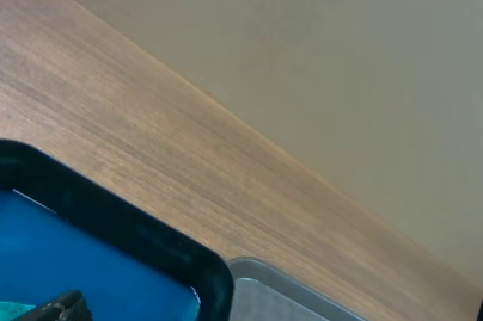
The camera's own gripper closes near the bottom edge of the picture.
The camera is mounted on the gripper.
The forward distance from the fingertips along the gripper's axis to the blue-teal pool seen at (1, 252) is 12 cm.
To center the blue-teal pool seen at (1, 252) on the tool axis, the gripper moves 17 cm to the left and 7 cm down.
